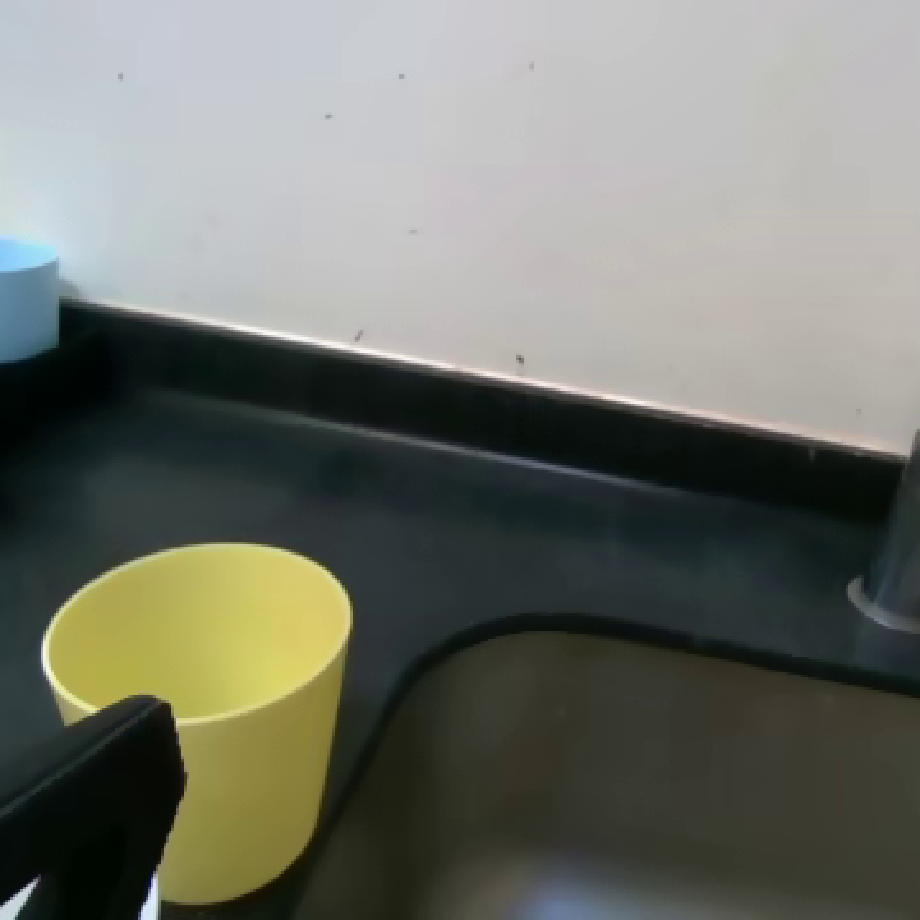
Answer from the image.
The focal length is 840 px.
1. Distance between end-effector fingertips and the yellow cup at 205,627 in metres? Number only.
0.204
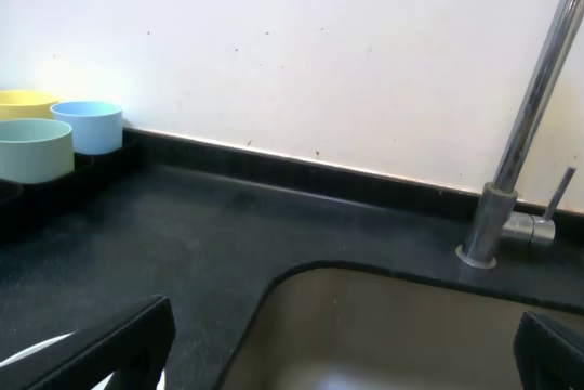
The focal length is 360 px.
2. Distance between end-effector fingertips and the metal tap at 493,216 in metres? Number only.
0.337
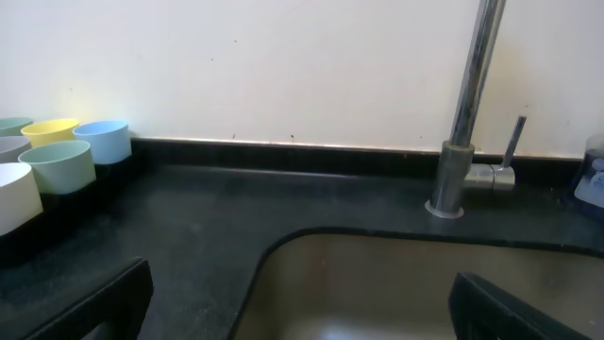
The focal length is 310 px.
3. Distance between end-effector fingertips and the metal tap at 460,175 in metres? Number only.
0.343
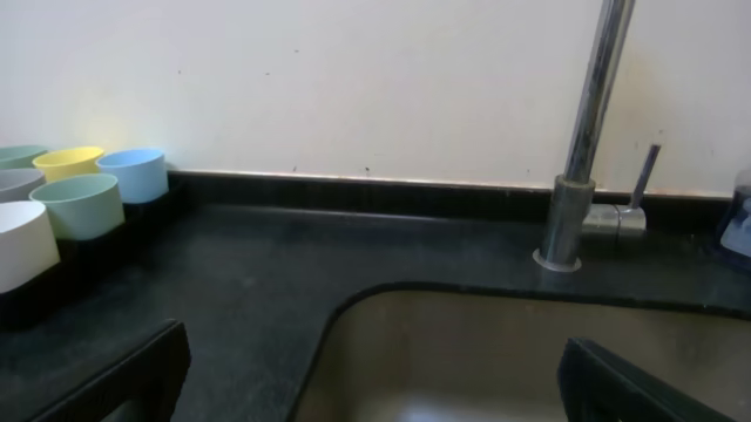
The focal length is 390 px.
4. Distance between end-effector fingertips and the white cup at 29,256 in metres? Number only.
0.383
